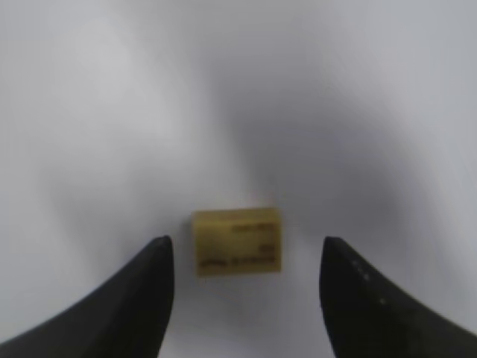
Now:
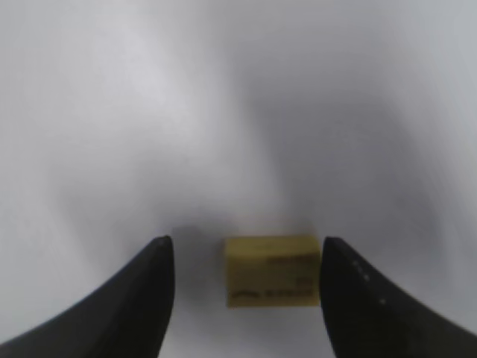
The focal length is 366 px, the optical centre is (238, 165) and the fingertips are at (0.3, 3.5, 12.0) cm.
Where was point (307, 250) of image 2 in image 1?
[269, 220]
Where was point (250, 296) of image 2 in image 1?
[217, 265]
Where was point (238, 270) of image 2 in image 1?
[206, 242]
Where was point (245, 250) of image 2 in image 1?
[212, 222]
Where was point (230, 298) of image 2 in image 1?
[199, 267]
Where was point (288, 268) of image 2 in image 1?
[251, 238]
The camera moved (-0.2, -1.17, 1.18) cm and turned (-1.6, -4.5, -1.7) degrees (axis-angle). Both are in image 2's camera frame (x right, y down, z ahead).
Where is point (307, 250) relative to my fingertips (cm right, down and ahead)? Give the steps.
Match in image 1: (269, 220)
Lens distortion: small
Without the rotation = (269, 220) rotated by (1.6, 4.5, 1.7) degrees = (297, 211)
Shift in y = 211 - 250 = -39 px
Pixels from centre = 211 - 165 = 46 px
Depth = (focal length * move down - pixels from centre * move ahead) / shift = (366 * (-1.17) - 46 * 1.18) / (-39) = (-428.22 - 54.28) / (-39) = -482.5 / (-39) = 12.4 cm
Right of the camera = (x - centre x) * depth / focal length = (307 - 238) * 12.4 / 366 = 2.3 cm
Down from the camera = (y - centre y) * depth / focal length = (250 - 165) * 12.4 / 366 = 2.9 cm
Offset = (right, down, depth) - fingertips = (2.3, 2.9, 12.4) - (0.3, 3.5, 12.0) = (2.0, -0.6, 0.4) cm
Between the fingers? maybe
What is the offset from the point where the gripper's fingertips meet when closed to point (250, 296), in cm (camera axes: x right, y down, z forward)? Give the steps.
Match in image 1: (217, 265)
Lens distortion: small
Without the rotation = (217, 265) rotated by (1.6, 4.5, 1.7) degrees = (243, 254)
Shift in y = 254 - 296 = -42 px
Pixels from centre = 254 - 165 = 89 px
Depth = (focal length * move down - pixels from centre * move ahead) / shift = (366 * (-1.17) - 89 * 1.18) / (-42) = (-428.22 - 105.02) / (-42) = -533.24 / (-42) = 12.7 cm
Right of the camera = (x - centre x) * depth / focal length = (250 - 238) * 12.7 / 366 = 0.4 cm
Down from the camera = (y - centre y) * depth / focal length = (296 - 165) * 12.7 / 366 = 4.5 cm
Offset = (right, down, depth) - fingertips = (0.4, 4.5, 12.7) - (0.3, 3.5, 12.0) = (0.1, 1.0, 0.7) cm
Between the fingers? maybe
